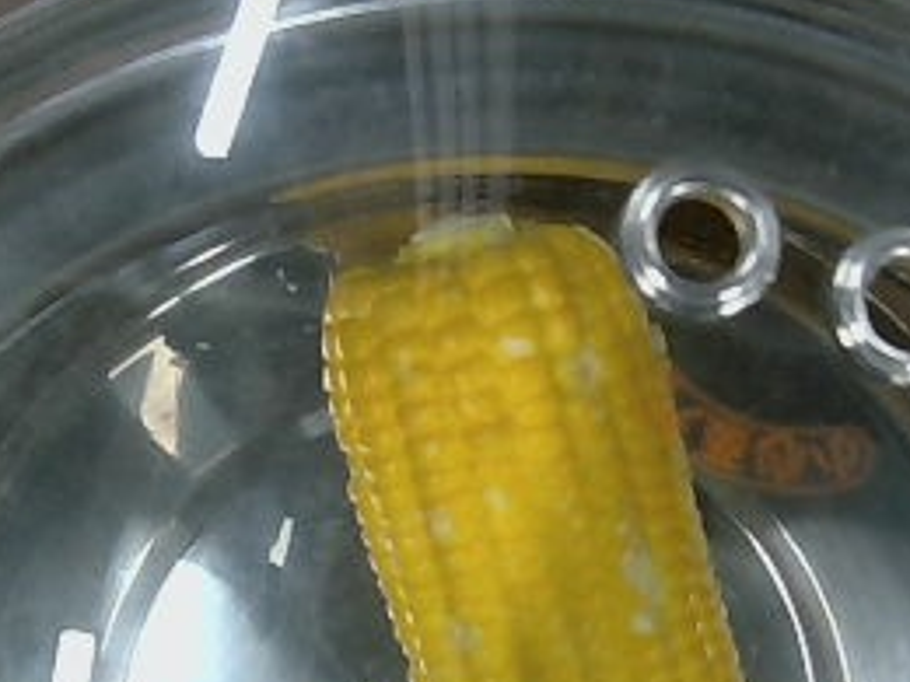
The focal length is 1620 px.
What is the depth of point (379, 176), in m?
0.206
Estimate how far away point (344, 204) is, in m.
0.212
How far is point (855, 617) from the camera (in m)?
0.282
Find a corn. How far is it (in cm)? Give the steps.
Location: (491, 358)
Endpoints: (390, 609), (703, 533)
Size in pixels = √((703 − 390)² + (609 − 533)²) = 322 px
Physical size ≈ 4.8 cm
Depth = focal length × physical size ÷ size in pixels = 1620 × 4.8 ÷ 322 = 24.1 cm
